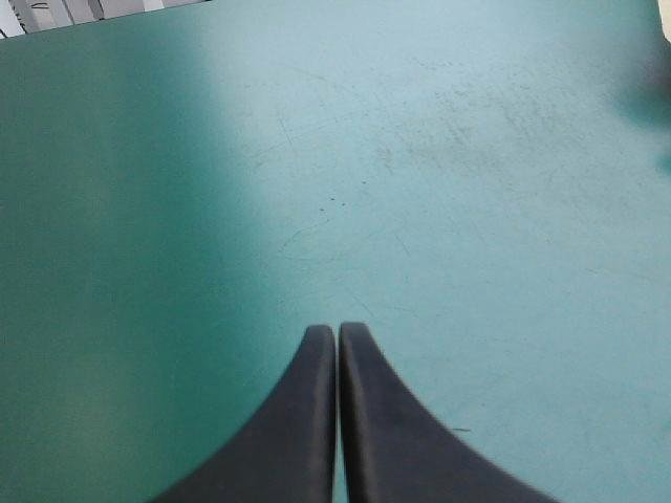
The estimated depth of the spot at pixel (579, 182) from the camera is 0.373 m.
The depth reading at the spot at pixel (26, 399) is 0.289 m.
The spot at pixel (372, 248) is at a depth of 0.345 m.
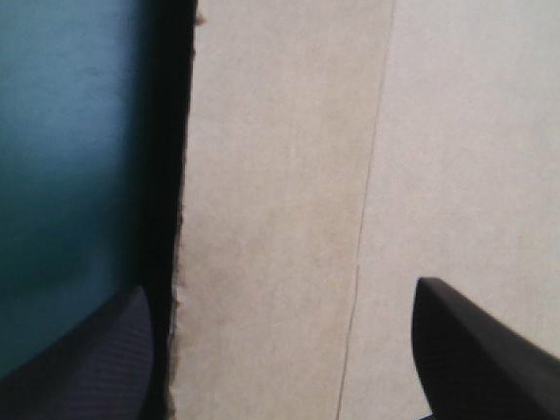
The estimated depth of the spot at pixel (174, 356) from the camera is 0.174 m.
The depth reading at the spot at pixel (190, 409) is 0.180 m.
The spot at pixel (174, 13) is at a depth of 0.150 m.
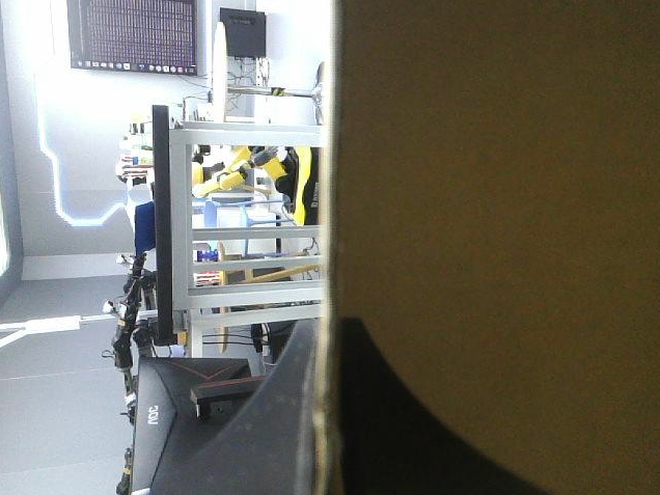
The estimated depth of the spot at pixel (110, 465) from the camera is 3.106 m.
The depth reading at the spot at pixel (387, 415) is 0.079 m.
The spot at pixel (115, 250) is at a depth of 5.319 m.
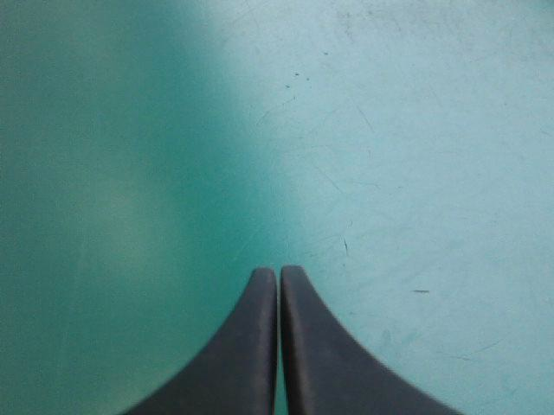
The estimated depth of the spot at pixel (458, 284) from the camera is 0.250 m.
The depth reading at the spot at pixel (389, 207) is 0.277 m.
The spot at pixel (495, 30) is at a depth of 0.320 m.
